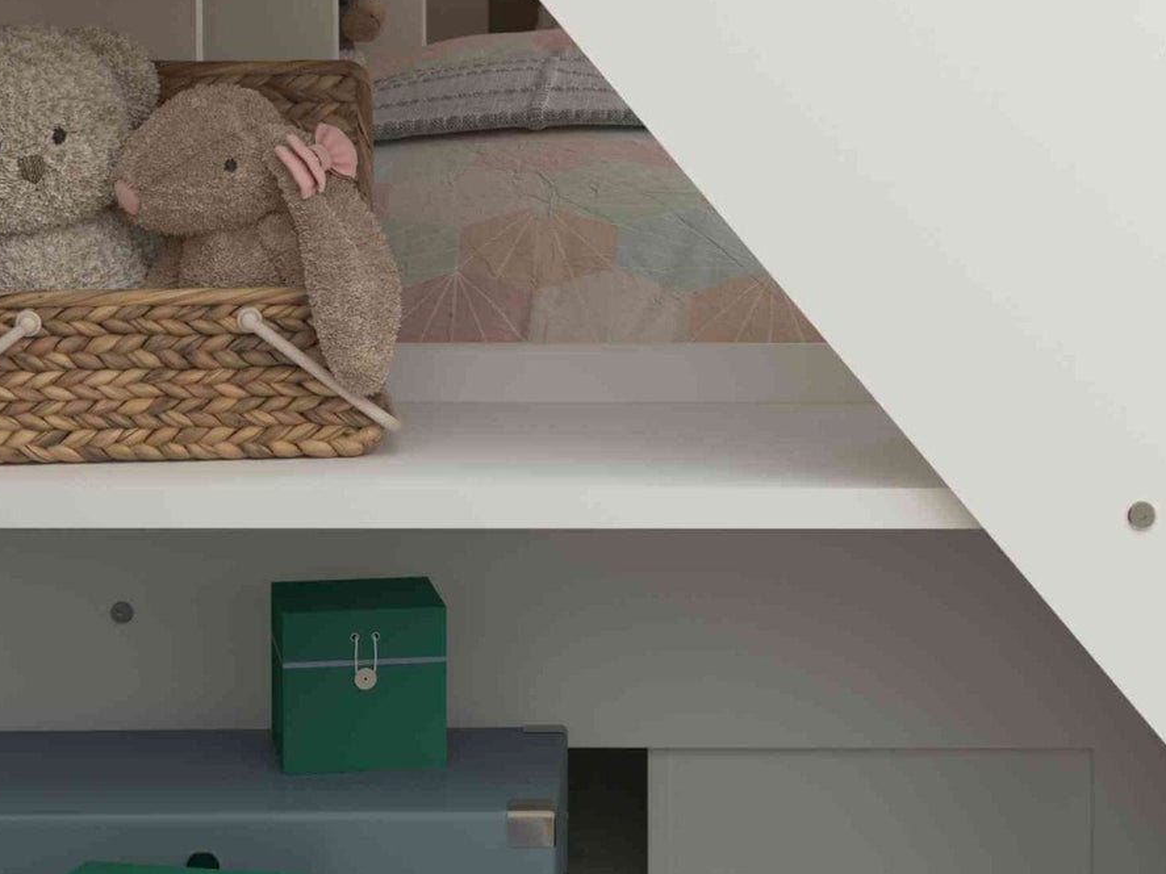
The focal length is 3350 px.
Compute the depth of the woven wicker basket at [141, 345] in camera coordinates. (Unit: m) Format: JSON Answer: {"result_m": 1.757}
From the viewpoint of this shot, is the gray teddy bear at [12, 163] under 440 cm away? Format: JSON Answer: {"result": true}
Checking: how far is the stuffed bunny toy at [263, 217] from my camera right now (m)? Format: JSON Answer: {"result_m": 1.809}
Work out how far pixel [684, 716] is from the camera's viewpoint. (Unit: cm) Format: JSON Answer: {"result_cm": 195.7}
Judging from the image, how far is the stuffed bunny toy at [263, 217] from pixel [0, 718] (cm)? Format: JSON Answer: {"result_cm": 37.7}
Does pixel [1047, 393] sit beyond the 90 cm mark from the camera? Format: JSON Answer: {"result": true}
